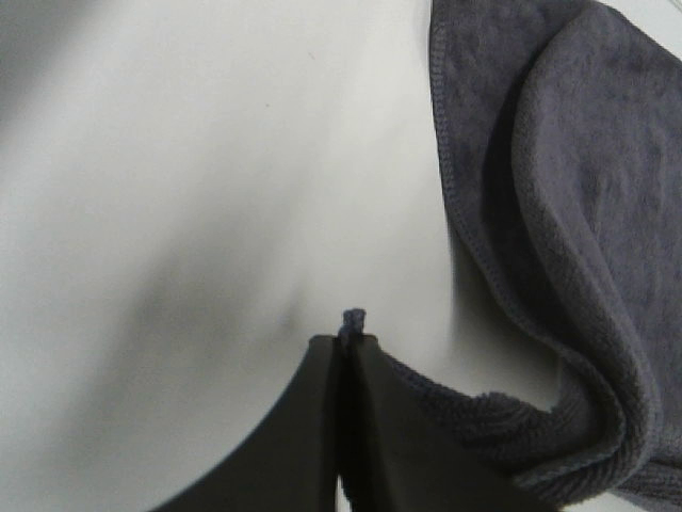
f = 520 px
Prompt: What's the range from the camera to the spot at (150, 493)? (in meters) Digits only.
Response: 0.152

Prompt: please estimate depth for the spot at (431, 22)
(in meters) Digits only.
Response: 0.235

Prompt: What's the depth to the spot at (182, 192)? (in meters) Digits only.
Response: 0.173

